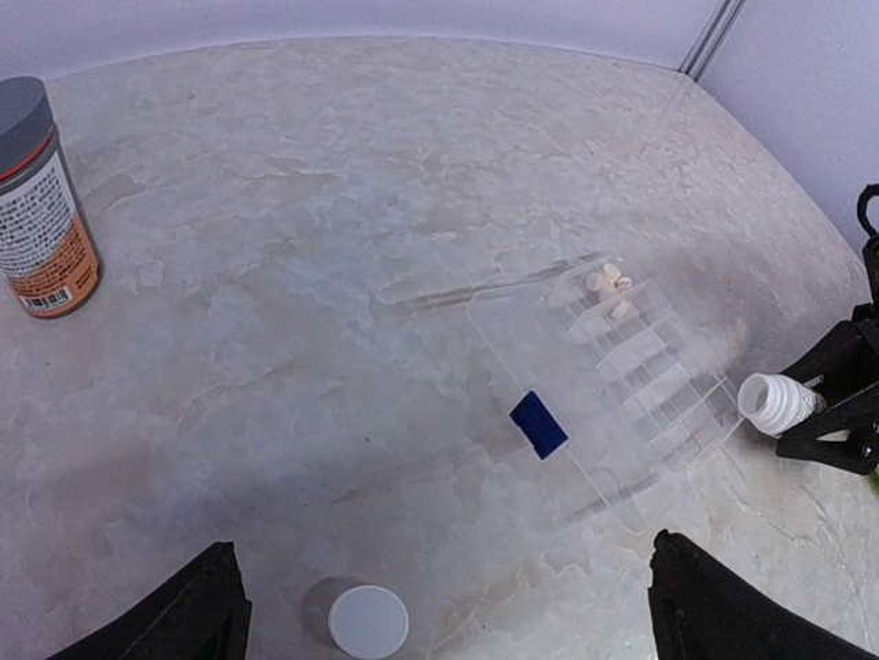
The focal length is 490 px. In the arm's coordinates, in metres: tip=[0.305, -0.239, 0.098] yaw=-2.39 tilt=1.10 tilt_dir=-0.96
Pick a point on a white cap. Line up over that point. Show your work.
White cap: pixel (367, 618)
Where the gripper would land: (391, 597)
Offset right in the image ~ -0.009 m
Offset up in the image ~ -0.008 m
Image right, in the arm's axes = (cos(yaw), sin(yaw)) = (cos(-2.39), sin(-2.39)) = (-0.731, -0.683)
Image up, in the arm's axes = (-sin(yaw), cos(yaw)) = (0.683, -0.731)
Move = offset right * image right + offset up * image up = -0.009 * (-0.731, -0.683) + (-0.008) * (0.683, -0.731) = (0.001, 0.012) m
Target = tip + move = (0.305, -0.239) + (0.001, 0.012) = (0.306, -0.227) m
Length of the move = sqrt(0.001**2 + 0.012**2) = 0.012 m
Lined up before the move (within 0.02 m)? 0.012 < 0.02, so yes
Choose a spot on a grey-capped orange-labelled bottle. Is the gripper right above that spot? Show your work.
Grey-capped orange-labelled bottle: pixel (50, 261)
Where the gripper would land: (391, 597)
Offset right in the image ~ -0.163 m
Offset up in the image ~ 0.108 m
Image right, in the arm's axes = (cos(yaw), sin(yaw)) = (cos(-2.39), sin(-2.39)) = (-0.731, -0.683)
Image up, in the arm's axes = (-sin(yaw), cos(yaw)) = (0.683, -0.731)
Move = offset right * image right + offset up * image up = -0.163 * (-0.731, -0.683) + 0.108 * (0.683, -0.731) = (0.193, 0.032) m
Target = tip + move = (0.305, -0.239) + (0.193, 0.032) = (0.498, -0.207) m
Length of the move = sqrt(0.193**2 + 0.032**2) = 0.196 m
Lined up (within 0.02 m)? 0.196 >= 0.02, so no
